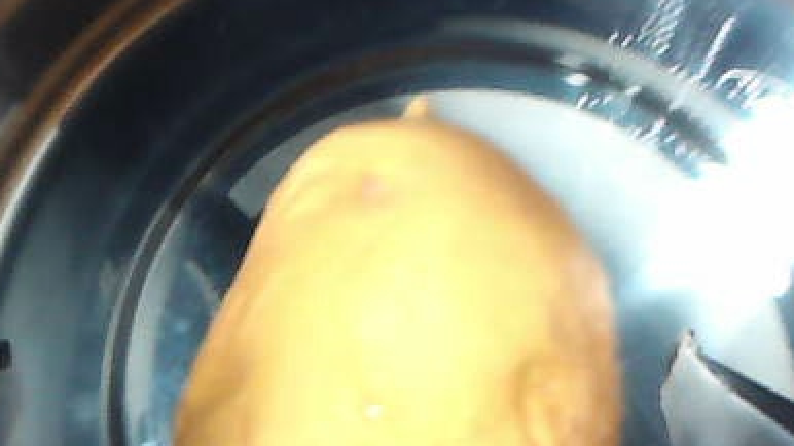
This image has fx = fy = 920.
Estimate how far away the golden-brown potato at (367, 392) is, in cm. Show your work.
Real size: about 5.8 cm
Endpoints: (184, 392), (622, 392)
Size in pixels = 622 - 184 = 438 px
Depth = focal length * real size / size in pixels = 920 * 5.8 / 438 = 12.2 cm
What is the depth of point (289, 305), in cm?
11.7
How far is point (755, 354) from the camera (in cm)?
17.1
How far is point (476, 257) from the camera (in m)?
0.115
